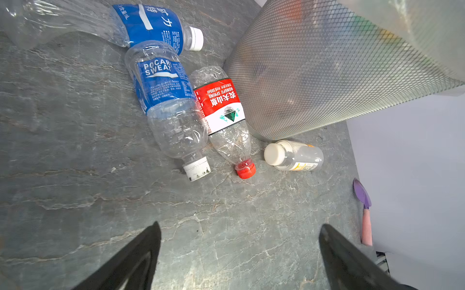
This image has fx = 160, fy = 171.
To widen the gap between the white-capped bottle at (x=289, y=155) and the red label at (x=217, y=94) by moving only the white-capped bottle at (x=289, y=155), should it be shoved left or right in the image?
=> right
Seen from the camera, in which direction would pushing the white-capped bottle at (x=289, y=155) sideways first bring it nearer to the blue label at (x=165, y=80): left or right?
=> left
Cutting a taut straight cable from the camera to each object, which object, the blue label at (x=165, y=80) or the white-capped bottle at (x=289, y=155), gets the shorter cable?
=> the blue label
Scanning the photo from top to bottom, do you reach the ridged white cap at (x=197, y=35) before the red label at (x=217, y=94)?
=> yes
